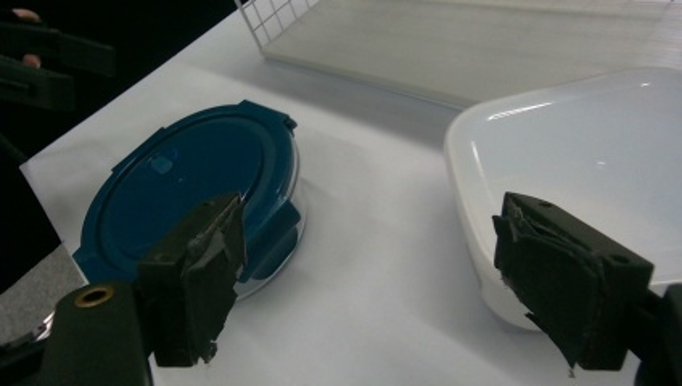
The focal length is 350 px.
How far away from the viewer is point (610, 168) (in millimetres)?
151

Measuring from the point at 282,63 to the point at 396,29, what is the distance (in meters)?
0.137

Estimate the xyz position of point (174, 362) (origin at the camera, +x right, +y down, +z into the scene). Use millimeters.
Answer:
(-33, 34, 69)

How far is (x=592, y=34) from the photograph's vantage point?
27.4 cm

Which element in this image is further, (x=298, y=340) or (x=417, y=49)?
(x=417, y=49)

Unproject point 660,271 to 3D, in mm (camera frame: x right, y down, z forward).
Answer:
(113, 28, 122)

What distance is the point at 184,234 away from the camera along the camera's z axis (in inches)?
2.97

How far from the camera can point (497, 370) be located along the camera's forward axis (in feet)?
0.572

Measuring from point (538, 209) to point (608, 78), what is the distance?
14.6 centimetres

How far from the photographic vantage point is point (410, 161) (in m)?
0.271

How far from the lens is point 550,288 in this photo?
2.95 inches

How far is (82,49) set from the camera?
27.9 centimetres

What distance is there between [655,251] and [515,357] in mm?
83

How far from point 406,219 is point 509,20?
219mm

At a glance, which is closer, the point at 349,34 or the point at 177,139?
the point at 177,139

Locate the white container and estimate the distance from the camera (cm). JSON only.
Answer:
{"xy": [579, 169], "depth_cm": 15.4}

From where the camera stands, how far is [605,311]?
6.5 centimetres

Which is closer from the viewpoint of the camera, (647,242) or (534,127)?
(647,242)
